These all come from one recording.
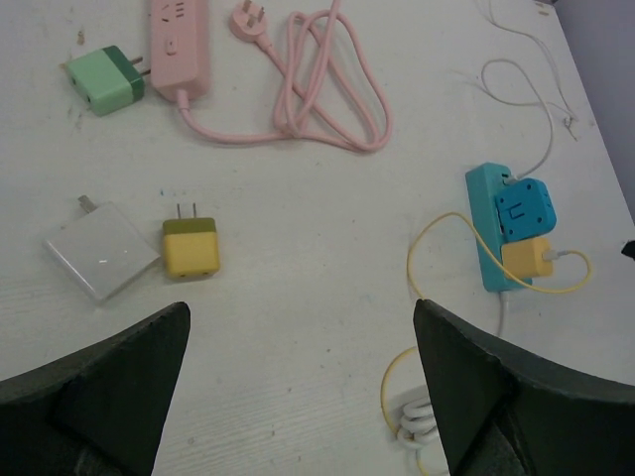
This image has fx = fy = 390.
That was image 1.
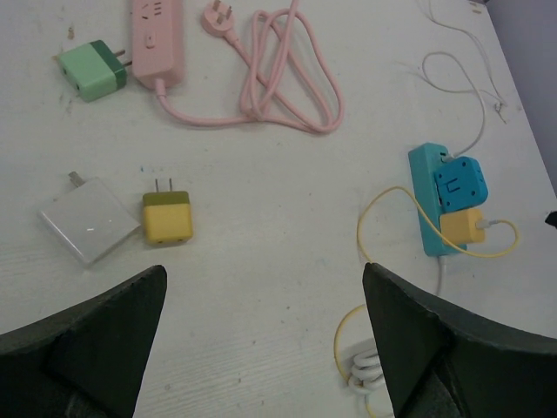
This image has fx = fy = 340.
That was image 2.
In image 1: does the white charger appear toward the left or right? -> left
